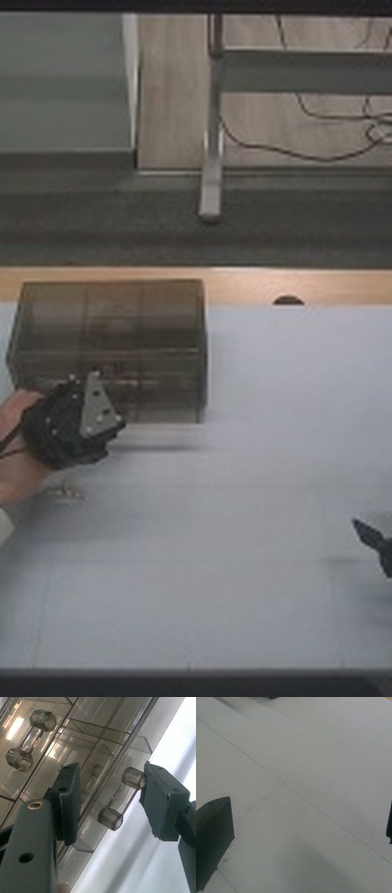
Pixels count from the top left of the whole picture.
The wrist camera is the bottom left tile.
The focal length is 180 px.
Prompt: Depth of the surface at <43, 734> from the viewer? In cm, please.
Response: Looks like 9.9 cm.

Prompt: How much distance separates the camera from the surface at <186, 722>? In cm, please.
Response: That's 15.0 cm.

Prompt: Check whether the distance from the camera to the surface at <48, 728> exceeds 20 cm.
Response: No.

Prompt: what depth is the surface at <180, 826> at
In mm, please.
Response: Maybe 79 mm.

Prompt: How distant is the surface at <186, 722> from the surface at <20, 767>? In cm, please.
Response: approx 13.8 cm

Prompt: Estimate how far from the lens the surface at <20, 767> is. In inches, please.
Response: Somewhere near 3.7 in.

